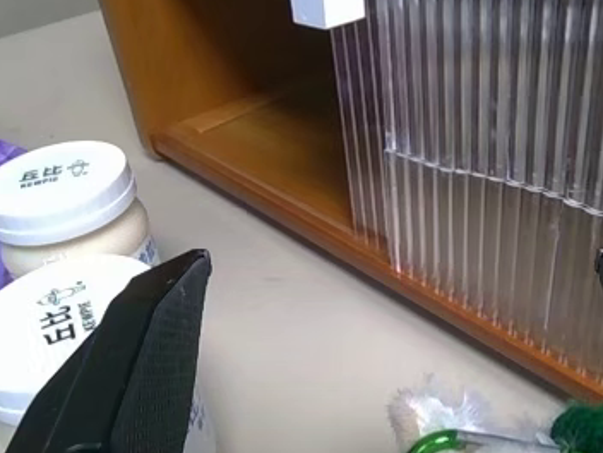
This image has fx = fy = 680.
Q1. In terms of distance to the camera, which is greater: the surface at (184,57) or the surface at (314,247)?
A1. The surface at (184,57)

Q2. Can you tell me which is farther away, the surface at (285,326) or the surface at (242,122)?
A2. The surface at (242,122)

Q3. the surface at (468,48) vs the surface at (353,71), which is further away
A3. The surface at (353,71)

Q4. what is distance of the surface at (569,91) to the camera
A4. 18.7 cm

